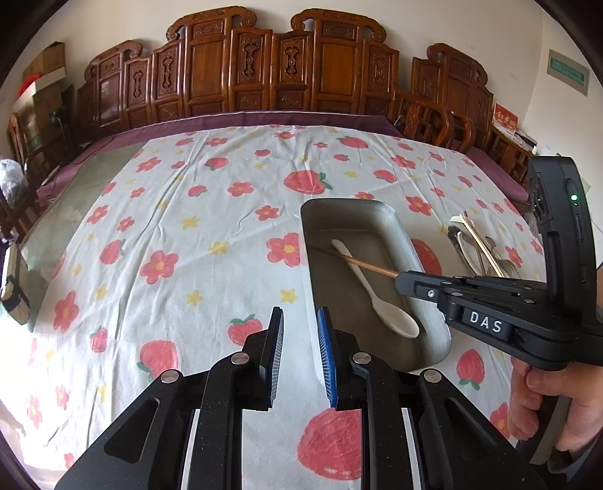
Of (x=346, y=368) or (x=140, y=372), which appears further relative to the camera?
(x=140, y=372)

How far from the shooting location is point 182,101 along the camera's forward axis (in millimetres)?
958

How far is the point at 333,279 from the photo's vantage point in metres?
0.267

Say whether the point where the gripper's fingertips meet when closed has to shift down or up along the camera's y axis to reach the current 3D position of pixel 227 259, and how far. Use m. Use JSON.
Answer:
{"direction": "up", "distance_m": 0.031}

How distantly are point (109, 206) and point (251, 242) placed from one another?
0.328m

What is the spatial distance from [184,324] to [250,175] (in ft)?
0.949

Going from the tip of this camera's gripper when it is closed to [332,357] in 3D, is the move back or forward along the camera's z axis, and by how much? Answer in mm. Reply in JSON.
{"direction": "back", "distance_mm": 46}

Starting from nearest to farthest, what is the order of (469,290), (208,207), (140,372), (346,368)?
(346,368), (469,290), (140,372), (208,207)

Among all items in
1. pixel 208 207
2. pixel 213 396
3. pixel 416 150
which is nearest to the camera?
pixel 213 396

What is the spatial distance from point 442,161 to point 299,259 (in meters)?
0.568

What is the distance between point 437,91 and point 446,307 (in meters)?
1.534

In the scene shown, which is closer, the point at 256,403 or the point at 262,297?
the point at 256,403

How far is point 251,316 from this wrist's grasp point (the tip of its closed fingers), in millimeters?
118

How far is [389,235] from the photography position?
0.947ft

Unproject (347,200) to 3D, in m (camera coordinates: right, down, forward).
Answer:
(0.058, -0.070, 0.282)

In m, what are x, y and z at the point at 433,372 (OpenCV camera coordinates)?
(0.048, 0.042, 0.066)

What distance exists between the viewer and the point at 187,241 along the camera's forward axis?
29.1cm

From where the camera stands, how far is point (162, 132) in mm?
866

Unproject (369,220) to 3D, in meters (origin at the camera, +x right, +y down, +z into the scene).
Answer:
(0.093, -0.049, 0.302)

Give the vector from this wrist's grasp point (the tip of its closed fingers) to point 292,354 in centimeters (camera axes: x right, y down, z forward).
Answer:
(-0.8, 5.9, 7.9)

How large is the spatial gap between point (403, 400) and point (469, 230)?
0.363 meters

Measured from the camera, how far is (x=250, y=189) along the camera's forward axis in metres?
0.372

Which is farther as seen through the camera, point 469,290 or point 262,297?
point 262,297

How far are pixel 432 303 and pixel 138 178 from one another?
57.3 cm

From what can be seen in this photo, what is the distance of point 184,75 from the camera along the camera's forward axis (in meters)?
0.864

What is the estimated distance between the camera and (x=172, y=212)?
32.7cm

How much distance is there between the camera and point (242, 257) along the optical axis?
28.1cm
